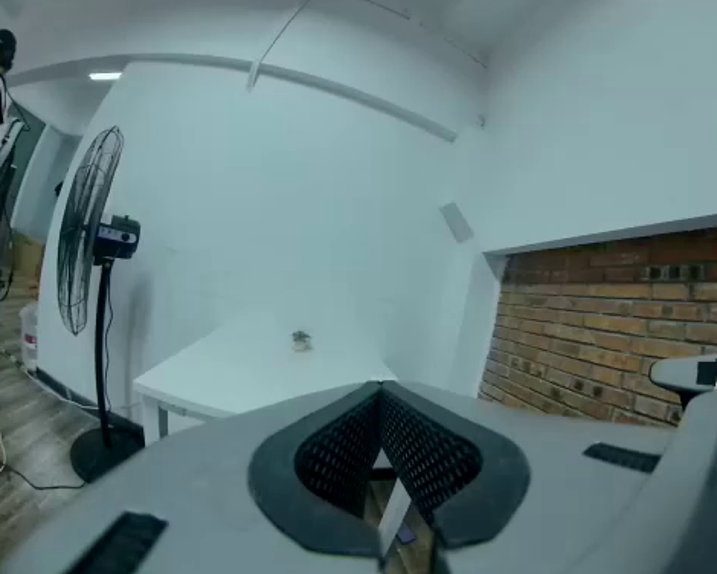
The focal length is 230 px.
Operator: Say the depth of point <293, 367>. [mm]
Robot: 776 mm
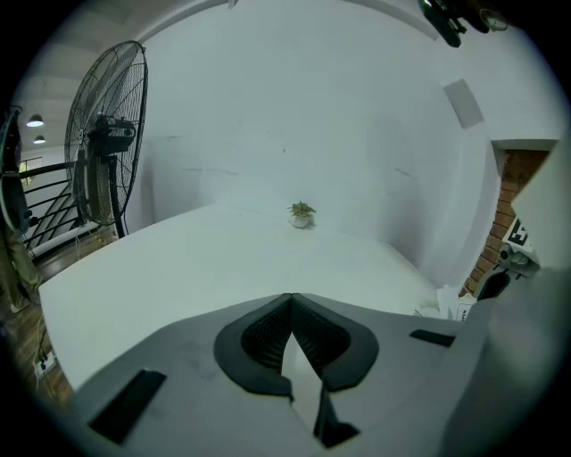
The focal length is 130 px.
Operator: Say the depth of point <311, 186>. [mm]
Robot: 470 mm
